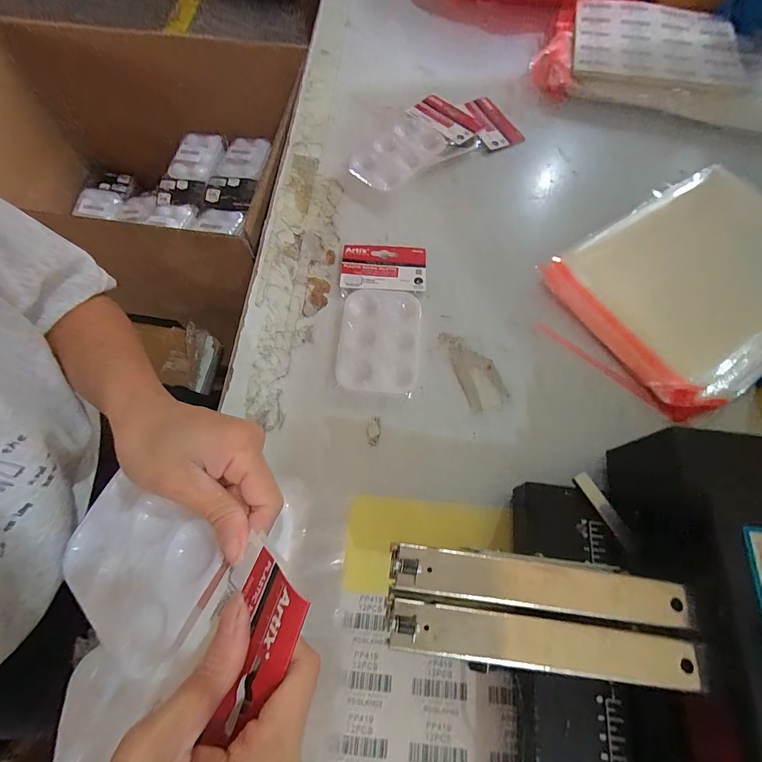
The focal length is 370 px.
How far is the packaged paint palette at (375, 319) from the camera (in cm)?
42.1
